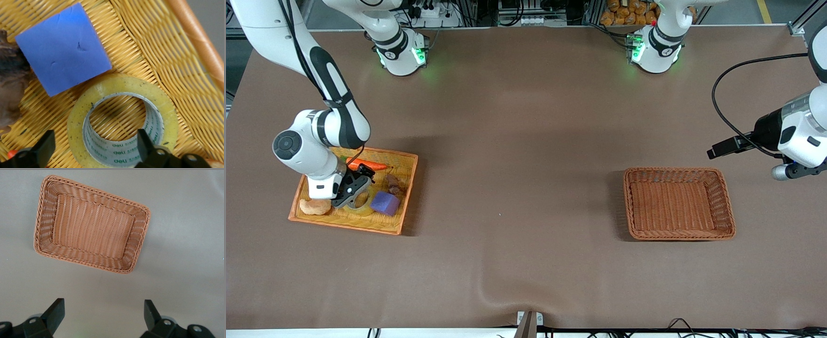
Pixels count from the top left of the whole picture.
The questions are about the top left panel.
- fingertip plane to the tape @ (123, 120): 23mm
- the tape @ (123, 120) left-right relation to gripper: Right
